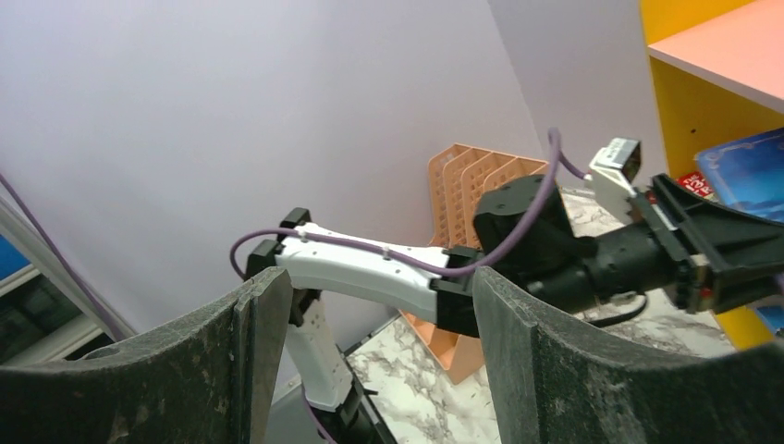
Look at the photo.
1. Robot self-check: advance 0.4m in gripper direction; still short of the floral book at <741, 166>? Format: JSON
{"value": false}
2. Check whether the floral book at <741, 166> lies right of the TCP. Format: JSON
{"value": true}
